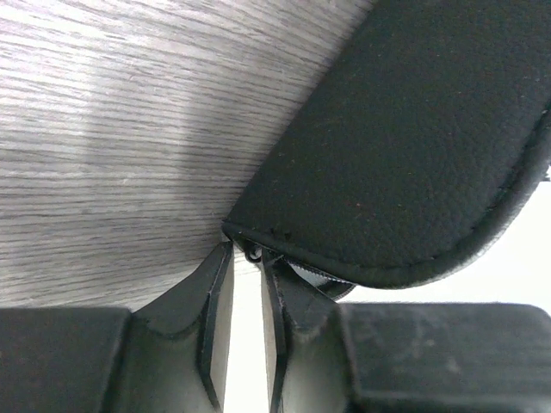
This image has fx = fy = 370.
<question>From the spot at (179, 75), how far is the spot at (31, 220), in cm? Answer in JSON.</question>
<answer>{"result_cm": 6.1}</answer>
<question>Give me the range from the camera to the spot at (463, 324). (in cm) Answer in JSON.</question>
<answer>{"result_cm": 3.5}</answer>
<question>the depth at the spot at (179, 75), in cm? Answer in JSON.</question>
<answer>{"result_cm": 11.6}</answer>
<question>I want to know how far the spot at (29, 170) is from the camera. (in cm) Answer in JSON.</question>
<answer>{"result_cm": 9.3}</answer>
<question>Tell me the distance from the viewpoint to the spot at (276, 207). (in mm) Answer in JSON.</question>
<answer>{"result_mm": 130}</answer>
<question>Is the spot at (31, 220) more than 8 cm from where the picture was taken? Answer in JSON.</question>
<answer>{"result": true}</answer>
